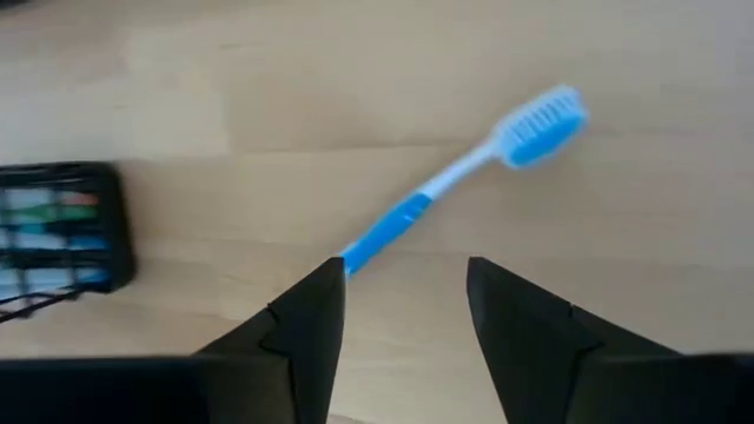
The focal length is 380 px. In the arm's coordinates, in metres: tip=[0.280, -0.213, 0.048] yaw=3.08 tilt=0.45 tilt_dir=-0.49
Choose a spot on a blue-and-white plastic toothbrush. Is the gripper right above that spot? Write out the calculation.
Blue-and-white plastic toothbrush: at (533, 133)
Spot straight below the gripper: (454, 231)
Gap right in the image ≈ 0.029 m
Gap up in the image ≈ 0.040 m
Image right, in the arm's axes = (cos(yaw), sin(yaw)) = (cos(3.08), sin(3.08)) = (-0.998, 0.062)
Image up, in the arm's axes = (-sin(yaw), cos(yaw)) = (-0.062, -0.998)
Move = gap right * image right + gap up * image up = 0.029 * (-0.998, 0.062) + 0.040 * (-0.062, -0.998) = (-0.031, -0.038) m
New position = tip + move = (0.280, -0.213) + (-0.031, -0.038) = (0.249, -0.251) m
Distance to move = sqrt((-0.031)^2 + (-0.038)^2) = 0.049 m
Lined up (within 0.02 m)? 0.049 >= 0.02, so no
